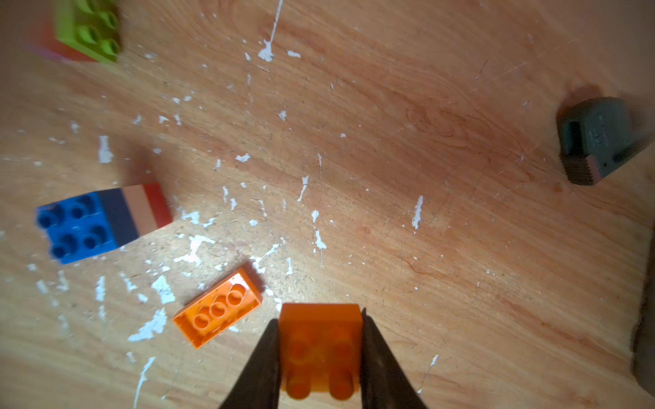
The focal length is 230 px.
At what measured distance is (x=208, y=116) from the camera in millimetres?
177

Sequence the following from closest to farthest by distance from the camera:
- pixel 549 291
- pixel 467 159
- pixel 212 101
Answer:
pixel 212 101, pixel 467 159, pixel 549 291

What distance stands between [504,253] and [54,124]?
38.6cm

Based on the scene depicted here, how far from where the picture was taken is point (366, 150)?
0.19m

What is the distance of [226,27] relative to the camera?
171 mm

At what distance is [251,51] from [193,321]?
0.666 ft

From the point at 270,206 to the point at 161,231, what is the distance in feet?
0.29

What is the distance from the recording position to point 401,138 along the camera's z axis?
193 millimetres

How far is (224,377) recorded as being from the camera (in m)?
0.21

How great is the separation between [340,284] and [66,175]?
23.1 centimetres

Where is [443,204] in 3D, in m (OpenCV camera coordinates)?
(0.110, 0.004, 0.204)

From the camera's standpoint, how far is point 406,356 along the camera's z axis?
221 millimetres

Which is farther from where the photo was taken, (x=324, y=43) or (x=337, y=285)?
(x=337, y=285)

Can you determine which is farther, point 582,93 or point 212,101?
point 582,93

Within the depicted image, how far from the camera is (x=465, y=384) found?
0.23m

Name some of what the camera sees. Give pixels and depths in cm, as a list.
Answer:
- long orange brick (217, 306): 19.0 cm
- small orange brick (321, 353): 7.9 cm

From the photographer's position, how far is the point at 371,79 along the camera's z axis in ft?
0.61

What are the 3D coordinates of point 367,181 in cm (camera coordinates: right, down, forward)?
(4.0, -1.4, 19.5)
